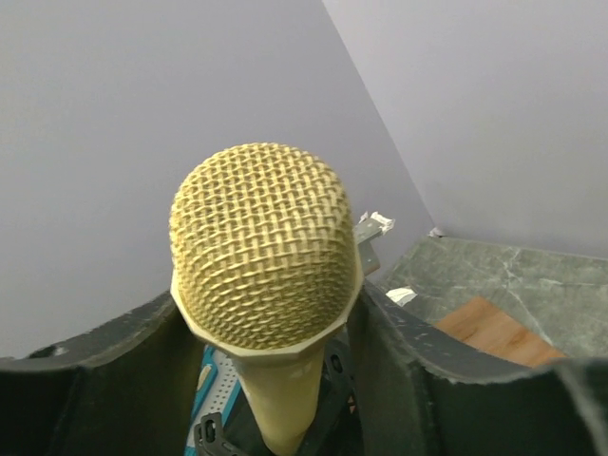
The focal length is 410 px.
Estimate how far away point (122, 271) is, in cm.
59.9
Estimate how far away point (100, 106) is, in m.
0.56
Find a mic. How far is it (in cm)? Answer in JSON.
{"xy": [267, 280], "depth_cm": 9.0}
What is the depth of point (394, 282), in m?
0.79
